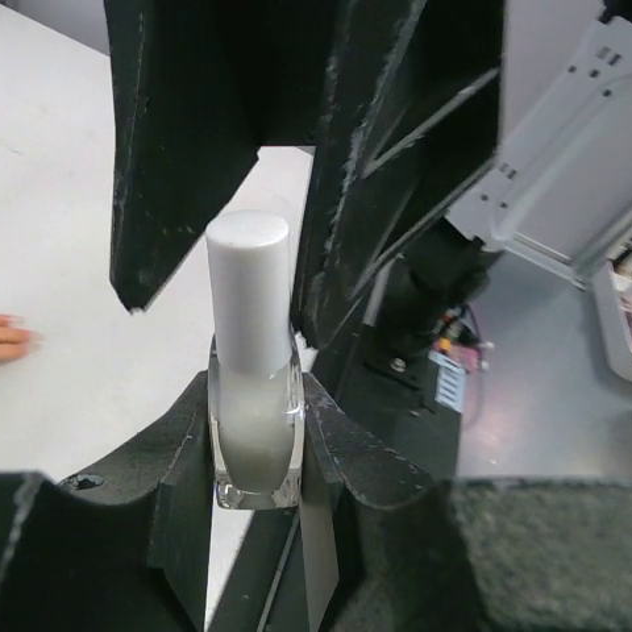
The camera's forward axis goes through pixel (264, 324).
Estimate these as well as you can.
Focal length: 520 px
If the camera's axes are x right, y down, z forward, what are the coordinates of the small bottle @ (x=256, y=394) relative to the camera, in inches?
[-0.1, 0.6, 4.5]
